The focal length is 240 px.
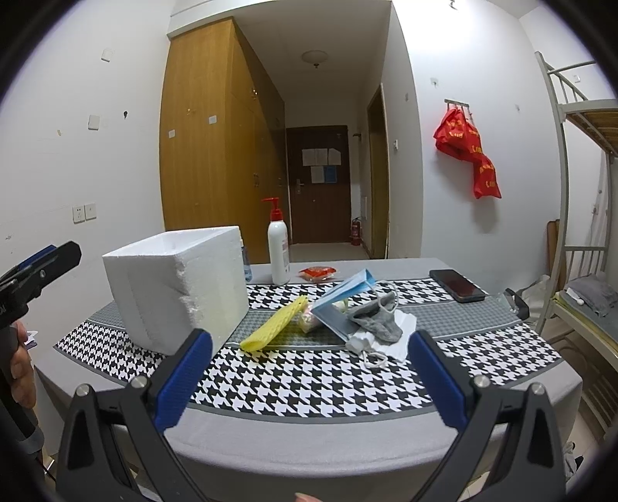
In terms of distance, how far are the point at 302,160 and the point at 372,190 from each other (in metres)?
1.551

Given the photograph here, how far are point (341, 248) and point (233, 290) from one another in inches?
135.93

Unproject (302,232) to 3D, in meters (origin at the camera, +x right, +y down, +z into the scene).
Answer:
(-0.127, -0.533, 4.111)

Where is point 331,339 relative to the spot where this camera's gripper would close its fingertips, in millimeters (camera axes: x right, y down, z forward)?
(31, 78, 213)

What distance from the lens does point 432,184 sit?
4.184 feet

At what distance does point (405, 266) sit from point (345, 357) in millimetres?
410

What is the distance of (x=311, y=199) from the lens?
12.890 ft

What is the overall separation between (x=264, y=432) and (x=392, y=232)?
6.959ft

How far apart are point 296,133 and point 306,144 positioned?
10.75 inches

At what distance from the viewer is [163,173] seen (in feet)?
4.812

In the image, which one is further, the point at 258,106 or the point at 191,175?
the point at 258,106

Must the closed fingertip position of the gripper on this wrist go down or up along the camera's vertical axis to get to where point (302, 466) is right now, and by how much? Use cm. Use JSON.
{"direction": "down", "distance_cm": 14.1}

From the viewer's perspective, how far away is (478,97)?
1025mm

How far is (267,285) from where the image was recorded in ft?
1.807

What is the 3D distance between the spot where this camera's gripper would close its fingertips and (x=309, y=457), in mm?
141

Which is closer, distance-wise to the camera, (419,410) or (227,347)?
(419,410)

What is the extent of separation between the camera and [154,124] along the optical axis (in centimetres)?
128.3

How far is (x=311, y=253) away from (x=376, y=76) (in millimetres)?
2592

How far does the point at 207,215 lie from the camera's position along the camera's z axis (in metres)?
1.551

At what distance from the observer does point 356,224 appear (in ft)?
12.634

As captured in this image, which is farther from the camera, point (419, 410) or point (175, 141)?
point (175, 141)

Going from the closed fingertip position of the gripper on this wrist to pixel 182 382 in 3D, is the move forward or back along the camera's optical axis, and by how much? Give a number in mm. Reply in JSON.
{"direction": "back", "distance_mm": 55}

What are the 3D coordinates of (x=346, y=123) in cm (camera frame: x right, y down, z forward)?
(62.0, -235.5, 347.2)

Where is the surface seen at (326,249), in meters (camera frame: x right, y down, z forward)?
(0.263, -0.209, 3.739)

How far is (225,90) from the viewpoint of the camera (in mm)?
1263

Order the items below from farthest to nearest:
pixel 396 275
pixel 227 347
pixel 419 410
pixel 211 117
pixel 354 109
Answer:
pixel 354 109, pixel 211 117, pixel 396 275, pixel 227 347, pixel 419 410

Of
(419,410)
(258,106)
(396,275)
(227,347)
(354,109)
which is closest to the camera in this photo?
(419,410)
